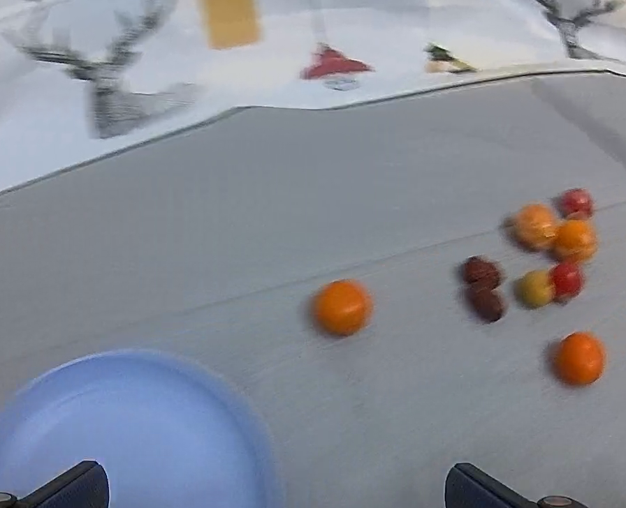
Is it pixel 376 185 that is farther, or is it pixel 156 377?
pixel 376 185

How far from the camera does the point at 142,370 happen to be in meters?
0.309

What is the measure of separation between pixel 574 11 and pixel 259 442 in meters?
0.685

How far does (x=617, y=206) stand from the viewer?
445mm

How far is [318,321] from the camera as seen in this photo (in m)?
0.349

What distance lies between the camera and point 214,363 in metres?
0.336

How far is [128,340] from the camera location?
1.139 ft

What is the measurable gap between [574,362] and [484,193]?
180 millimetres

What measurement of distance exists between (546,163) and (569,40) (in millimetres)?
292

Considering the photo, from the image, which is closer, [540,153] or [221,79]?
[540,153]

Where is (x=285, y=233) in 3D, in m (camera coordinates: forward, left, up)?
(0.411, 0.022, 0.016)

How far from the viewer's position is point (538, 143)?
0.497 meters

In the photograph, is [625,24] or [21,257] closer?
[21,257]

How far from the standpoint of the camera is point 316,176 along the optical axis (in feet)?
1.487

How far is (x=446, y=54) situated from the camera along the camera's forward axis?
586mm

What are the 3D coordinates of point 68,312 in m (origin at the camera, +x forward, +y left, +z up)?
(0.360, 0.184, -0.040)

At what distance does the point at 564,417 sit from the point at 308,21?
489mm
